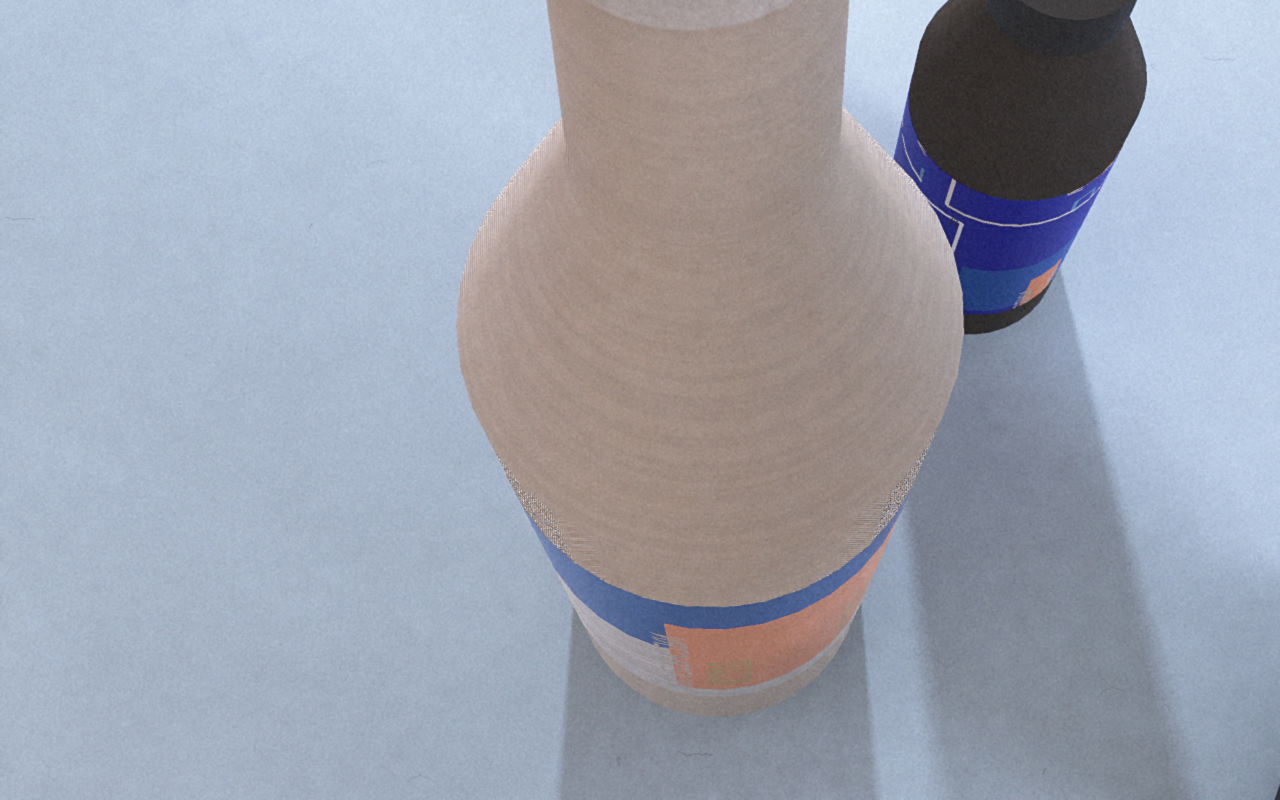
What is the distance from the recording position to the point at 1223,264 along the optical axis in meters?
0.417

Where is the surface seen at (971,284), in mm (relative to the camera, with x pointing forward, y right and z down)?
(382, 86, -30)

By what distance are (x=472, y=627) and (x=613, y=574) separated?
0.553 feet

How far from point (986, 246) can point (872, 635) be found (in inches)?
4.19

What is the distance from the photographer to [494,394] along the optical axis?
209 millimetres

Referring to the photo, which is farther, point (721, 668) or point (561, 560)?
point (721, 668)

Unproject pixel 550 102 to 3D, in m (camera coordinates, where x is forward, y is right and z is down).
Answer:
(0.446, -0.027, -0.090)

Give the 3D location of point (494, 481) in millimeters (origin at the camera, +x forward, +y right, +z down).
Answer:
(408, -40, 23)

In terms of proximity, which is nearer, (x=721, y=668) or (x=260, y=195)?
(x=721, y=668)

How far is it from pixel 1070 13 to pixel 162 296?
0.889ft

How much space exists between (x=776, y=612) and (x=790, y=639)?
35 mm

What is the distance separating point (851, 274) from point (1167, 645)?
24.6 centimetres

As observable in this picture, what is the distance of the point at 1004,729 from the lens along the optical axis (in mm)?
379

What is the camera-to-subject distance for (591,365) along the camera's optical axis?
0.186 meters

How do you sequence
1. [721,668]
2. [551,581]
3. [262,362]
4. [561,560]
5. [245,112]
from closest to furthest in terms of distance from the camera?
[561,560], [721,668], [551,581], [262,362], [245,112]

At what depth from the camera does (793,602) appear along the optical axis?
0.252 m

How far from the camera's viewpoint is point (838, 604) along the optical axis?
0.931ft

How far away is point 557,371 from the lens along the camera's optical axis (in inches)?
7.55

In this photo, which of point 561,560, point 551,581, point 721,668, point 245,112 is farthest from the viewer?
point 245,112

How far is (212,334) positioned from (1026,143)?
0.238 metres

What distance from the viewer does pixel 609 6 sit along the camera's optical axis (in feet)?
0.405

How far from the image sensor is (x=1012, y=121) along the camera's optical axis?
1.032ft
